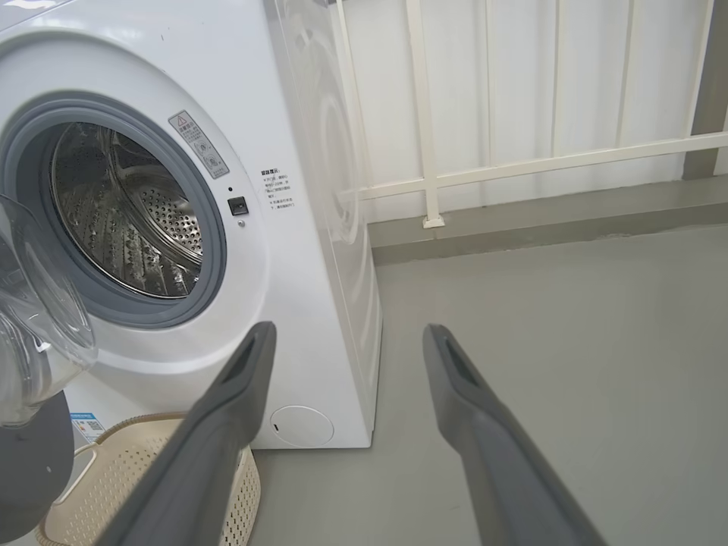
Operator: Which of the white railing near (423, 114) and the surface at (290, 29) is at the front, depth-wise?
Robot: The white railing near (423, 114) and the surface at (290, 29) differ in depth, and the closer of them is the surface at (290, 29).
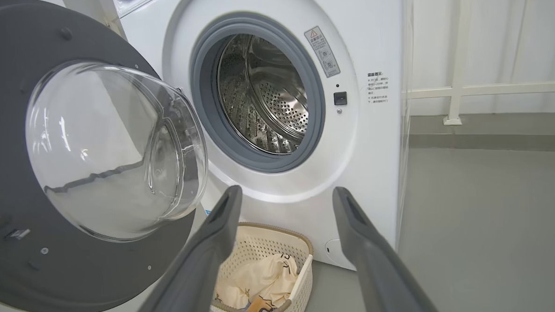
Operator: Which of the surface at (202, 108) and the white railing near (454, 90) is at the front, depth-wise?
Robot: The surface at (202, 108) and the white railing near (454, 90) differ in depth, and the closer of them is the surface at (202, 108).
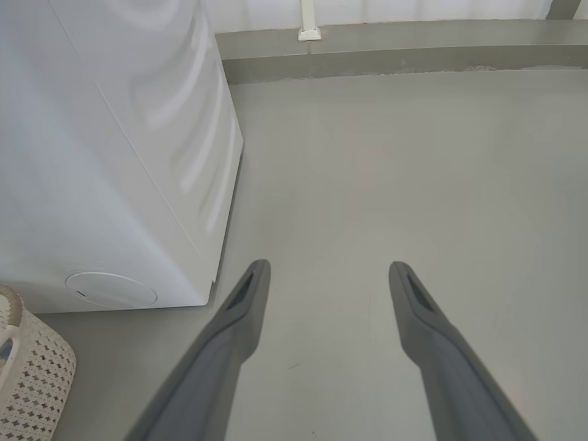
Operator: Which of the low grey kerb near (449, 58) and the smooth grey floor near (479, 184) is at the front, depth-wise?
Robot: The low grey kerb near (449, 58) and the smooth grey floor near (479, 184) differ in depth, and the closer of them is the smooth grey floor.
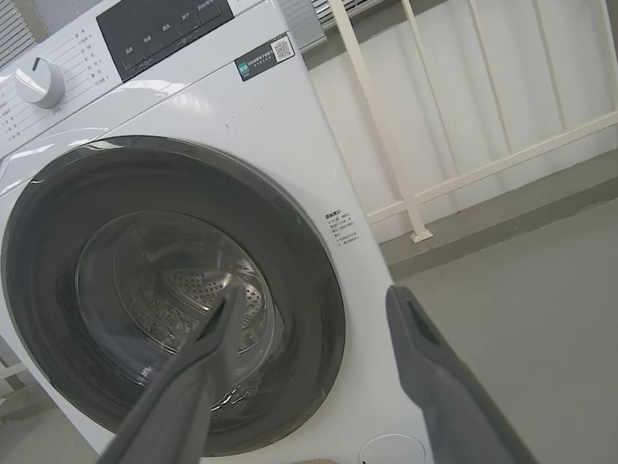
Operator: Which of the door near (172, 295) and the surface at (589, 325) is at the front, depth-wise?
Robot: The door near (172, 295) and the surface at (589, 325) differ in depth, and the closer of them is the door near (172, 295).
